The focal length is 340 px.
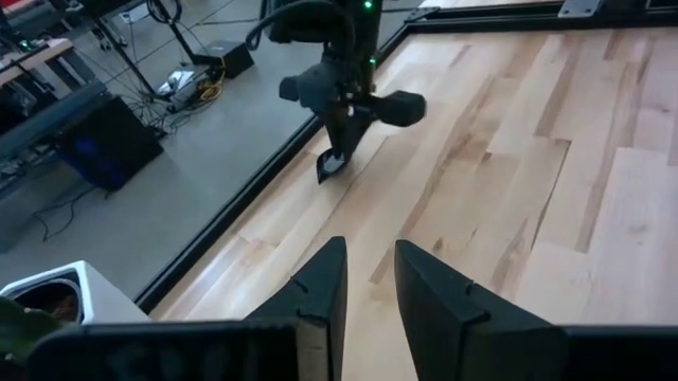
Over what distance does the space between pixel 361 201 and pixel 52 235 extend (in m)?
2.652

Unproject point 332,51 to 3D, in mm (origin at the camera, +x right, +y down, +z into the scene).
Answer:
(-11, -164, 394)

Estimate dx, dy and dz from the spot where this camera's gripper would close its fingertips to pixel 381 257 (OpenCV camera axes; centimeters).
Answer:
(3.3, 5.1, 26.6)

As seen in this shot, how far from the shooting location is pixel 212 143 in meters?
2.469

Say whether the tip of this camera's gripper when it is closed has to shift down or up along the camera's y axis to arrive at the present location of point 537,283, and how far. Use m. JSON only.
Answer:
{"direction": "down", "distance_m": 0.062}

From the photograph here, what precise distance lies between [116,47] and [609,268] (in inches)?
142.12

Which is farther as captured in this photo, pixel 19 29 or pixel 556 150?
pixel 19 29

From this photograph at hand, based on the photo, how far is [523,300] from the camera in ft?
0.988

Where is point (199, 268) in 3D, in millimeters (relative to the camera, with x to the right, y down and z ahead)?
(-186, 98, 447)

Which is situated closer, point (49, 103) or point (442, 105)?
point (442, 105)

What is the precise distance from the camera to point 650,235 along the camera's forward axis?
1.004ft

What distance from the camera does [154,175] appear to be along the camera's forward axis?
7.892 feet

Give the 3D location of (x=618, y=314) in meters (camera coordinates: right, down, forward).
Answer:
(0.221, 0.097, 0.272)

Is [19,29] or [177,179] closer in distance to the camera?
[177,179]

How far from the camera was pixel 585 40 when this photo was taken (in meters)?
0.534

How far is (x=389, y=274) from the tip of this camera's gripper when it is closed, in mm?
260

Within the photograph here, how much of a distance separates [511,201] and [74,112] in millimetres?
2737

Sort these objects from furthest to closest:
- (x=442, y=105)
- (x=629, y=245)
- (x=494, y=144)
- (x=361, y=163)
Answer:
1. (x=442, y=105)
2. (x=361, y=163)
3. (x=494, y=144)
4. (x=629, y=245)

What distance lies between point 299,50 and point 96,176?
6.437ft

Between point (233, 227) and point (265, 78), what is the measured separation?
276.0 centimetres

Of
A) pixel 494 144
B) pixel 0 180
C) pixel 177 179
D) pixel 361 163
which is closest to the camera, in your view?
pixel 494 144

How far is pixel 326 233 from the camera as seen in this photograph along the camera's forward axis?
1.385 ft

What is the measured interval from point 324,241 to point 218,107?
2.763 meters

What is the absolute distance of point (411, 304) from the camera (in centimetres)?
8.7

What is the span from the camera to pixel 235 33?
3.709 meters

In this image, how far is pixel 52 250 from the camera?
2122 millimetres

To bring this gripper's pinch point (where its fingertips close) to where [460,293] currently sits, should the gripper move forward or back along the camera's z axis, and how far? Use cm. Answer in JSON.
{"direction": "back", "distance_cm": 3.9}
